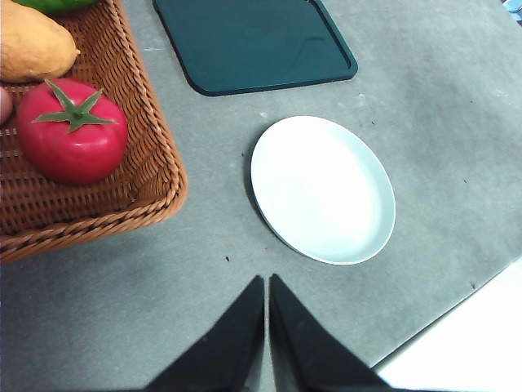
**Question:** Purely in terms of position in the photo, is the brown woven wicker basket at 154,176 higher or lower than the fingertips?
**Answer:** The brown woven wicker basket at 154,176 is higher in the photo.

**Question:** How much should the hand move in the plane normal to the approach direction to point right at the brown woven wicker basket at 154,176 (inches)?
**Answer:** To center the brown woven wicker basket at 154,176 on the tool axis, the gripper moves 3.9 in left and 1.0 in down.

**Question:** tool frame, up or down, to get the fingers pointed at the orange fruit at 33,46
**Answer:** To aim directly at the orange fruit at 33,46, the end effector must shift, in its own frame, up.

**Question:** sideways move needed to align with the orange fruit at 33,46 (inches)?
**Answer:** Close to 7.6 in left.

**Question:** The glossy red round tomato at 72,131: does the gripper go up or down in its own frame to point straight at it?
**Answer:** For pointing at the glossy red round tomato at 72,131, the required vertical shift in the gripper's own frame is up.

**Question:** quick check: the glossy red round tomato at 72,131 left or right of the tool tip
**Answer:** For the glossy red round tomato at 72,131, it's left.

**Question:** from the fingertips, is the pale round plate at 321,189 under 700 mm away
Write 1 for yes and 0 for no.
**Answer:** 1

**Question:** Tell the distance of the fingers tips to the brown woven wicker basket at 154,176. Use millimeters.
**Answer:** I estimate 227 mm.

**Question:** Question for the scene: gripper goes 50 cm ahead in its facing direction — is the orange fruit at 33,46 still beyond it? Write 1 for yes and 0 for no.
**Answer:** 0

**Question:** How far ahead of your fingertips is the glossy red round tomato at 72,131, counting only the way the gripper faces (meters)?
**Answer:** 0.165 m more.

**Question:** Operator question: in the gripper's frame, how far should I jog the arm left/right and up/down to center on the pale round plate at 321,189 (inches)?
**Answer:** The sideways and vertical offset from the gripper's axis to the pale round plate at 321,189 is 2.5 in right and 2.9 in down.

